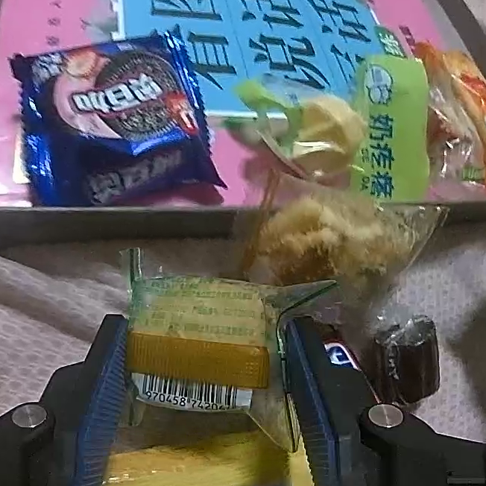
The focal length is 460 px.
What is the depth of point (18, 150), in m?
0.156
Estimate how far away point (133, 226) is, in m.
0.139
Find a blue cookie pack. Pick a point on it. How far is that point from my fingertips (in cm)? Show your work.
Where the fingertips would meet: pixel (212, 329), depth ≈ 13.1 cm
Blue cookie pack: pixel (116, 127), depth ≈ 14.3 cm
Ahead = object depth − fingertip depth = 14.3 − 13.1 = 1.2 cm
Right of the fingertips ≈ -3.1 cm
Down from the fingertips ≈ -6.1 cm
Straight-line distance = √(ahead² + right² + down²) = √(1.2² + (-3.1)² + (-6.1)²) = 6.9 cm
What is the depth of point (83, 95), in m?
0.142
